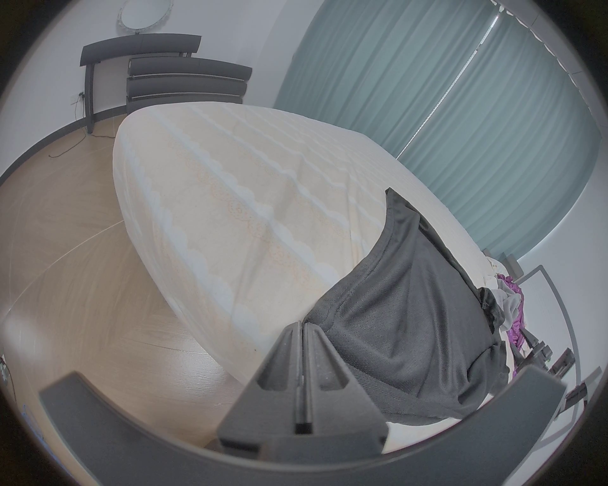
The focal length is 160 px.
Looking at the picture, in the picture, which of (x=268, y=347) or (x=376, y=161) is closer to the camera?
(x=268, y=347)

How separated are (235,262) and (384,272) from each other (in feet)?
0.508

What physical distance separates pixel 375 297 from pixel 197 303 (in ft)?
0.512

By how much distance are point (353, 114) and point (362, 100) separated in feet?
0.559

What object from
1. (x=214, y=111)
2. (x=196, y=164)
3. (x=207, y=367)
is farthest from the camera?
(x=207, y=367)

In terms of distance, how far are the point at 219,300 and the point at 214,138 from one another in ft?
0.743

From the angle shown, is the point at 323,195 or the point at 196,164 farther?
the point at 323,195

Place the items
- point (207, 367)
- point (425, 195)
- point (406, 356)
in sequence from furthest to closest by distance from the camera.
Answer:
point (425, 195), point (207, 367), point (406, 356)

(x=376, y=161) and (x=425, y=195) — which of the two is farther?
(x=425, y=195)

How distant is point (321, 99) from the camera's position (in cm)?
141.8

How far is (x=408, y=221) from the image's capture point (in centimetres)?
28.7

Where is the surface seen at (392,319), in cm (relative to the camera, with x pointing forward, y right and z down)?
(14.0, 8.7, 7.5)

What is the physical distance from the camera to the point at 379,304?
0.474ft

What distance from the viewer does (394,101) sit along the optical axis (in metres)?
1.072

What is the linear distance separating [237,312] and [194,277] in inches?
1.71

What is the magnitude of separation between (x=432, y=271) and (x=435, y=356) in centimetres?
13.6

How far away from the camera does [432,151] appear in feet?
3.618

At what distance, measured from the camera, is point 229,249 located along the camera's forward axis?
0.122 metres

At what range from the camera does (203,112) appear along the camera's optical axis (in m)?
0.240

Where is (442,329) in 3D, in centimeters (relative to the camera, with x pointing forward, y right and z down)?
(15.4, 17.7, 11.0)

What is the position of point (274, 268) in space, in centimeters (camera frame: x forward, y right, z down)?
(12.8, -2.3, 2.0)

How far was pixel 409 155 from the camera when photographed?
4.083 feet

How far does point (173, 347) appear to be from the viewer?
1.050 ft
